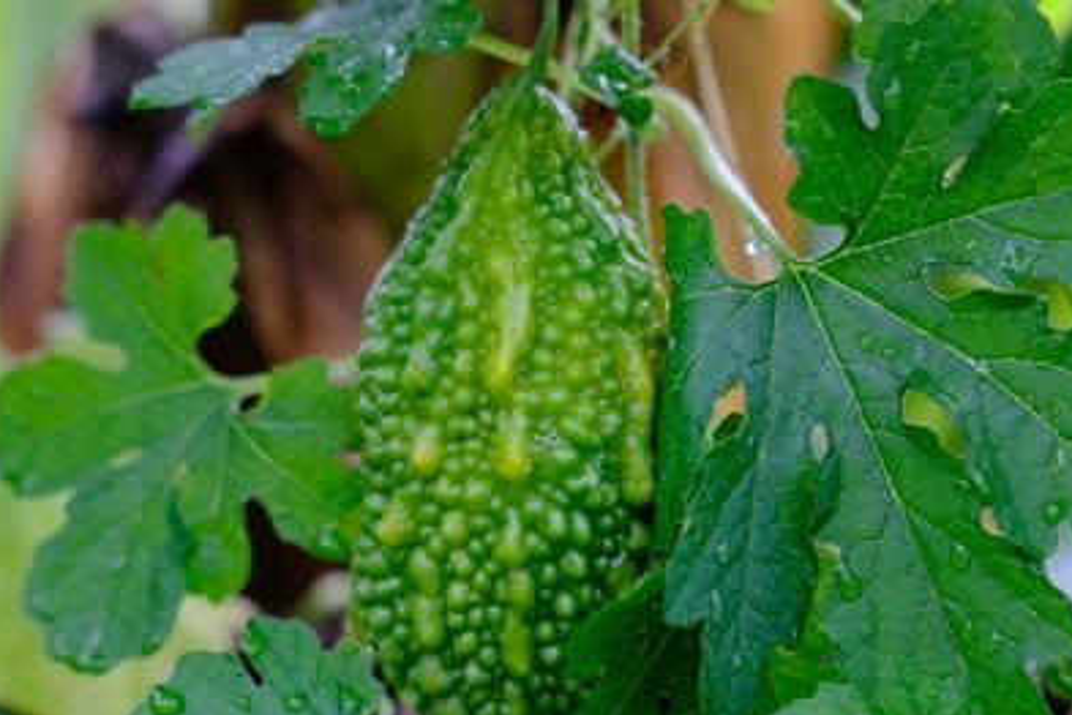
Query: What distance is there between the bitter melon at pixel x=503, y=435 and the green leaf at pixel x=162, y=448?
(A) 4.7 centimeters (B) 8.4 centimeters
Result: B
Query: How far from the camera would you say the green leaf at pixel x=162, y=448 is?
(A) 94.8 centimeters (B) 52.8 centimeters
Result: B
